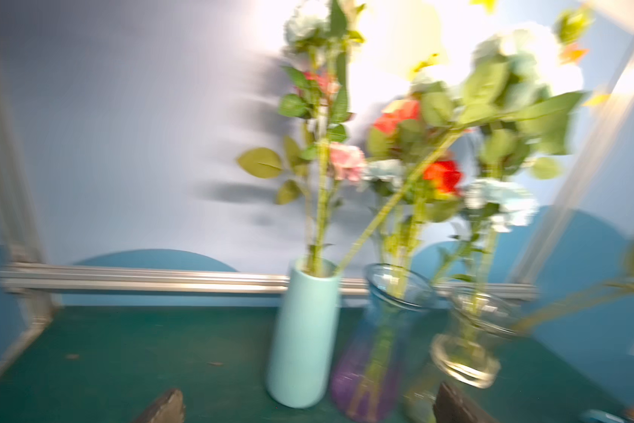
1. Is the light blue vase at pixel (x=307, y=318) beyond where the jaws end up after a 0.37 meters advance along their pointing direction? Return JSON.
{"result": false}
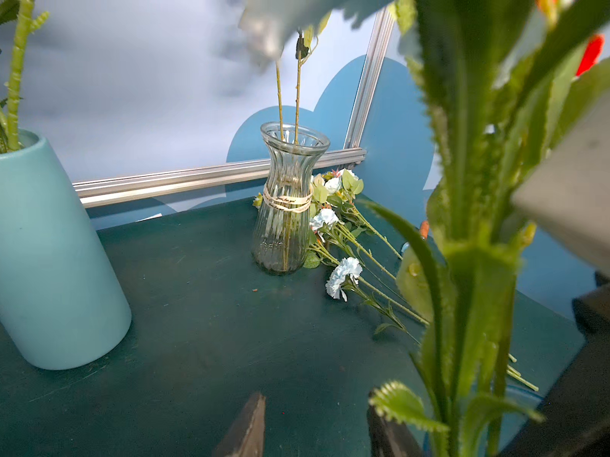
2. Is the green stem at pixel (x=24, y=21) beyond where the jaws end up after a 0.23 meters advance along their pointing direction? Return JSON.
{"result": false}
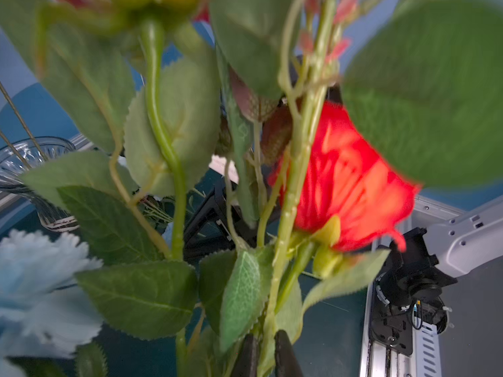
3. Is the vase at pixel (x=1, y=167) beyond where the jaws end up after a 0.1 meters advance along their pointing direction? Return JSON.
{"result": true}
